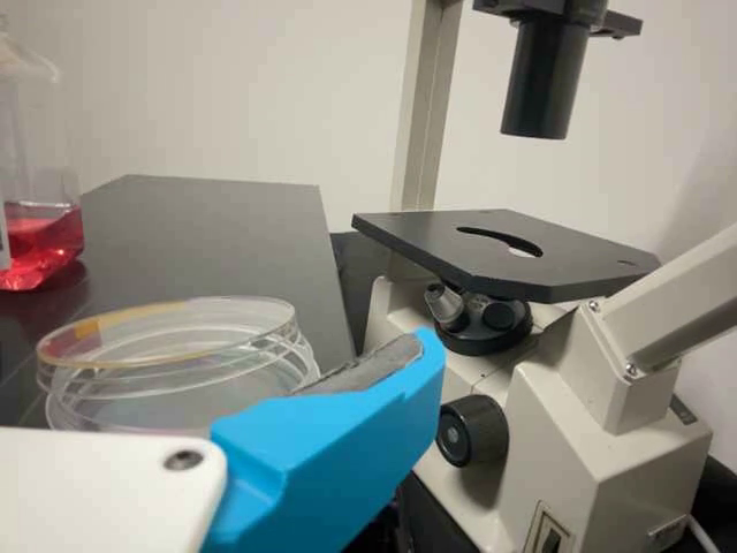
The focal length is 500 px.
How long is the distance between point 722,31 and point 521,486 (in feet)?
1.496

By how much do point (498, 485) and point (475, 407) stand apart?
0.189 feet

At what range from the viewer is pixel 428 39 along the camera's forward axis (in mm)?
438

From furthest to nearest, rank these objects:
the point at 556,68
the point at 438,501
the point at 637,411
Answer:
1. the point at 438,501
2. the point at 556,68
3. the point at 637,411

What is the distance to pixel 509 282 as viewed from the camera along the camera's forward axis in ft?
0.964

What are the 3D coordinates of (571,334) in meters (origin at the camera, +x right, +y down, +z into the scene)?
(0.125, 0.037, 0.311)

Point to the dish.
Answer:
(173,358)

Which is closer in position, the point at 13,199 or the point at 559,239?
the point at 13,199

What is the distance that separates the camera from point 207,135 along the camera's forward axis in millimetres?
1057

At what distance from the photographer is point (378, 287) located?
1.522 ft

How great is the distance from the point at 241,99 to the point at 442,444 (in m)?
0.903

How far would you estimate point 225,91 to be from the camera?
40.55 inches

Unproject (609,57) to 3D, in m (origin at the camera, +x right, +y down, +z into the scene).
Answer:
(0.283, -0.257, 0.597)

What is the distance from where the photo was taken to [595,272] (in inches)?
12.80

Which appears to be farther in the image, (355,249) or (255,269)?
(355,249)

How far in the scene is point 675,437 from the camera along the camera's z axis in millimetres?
309

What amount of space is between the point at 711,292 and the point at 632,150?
0.378 metres

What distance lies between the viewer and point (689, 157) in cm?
50.2
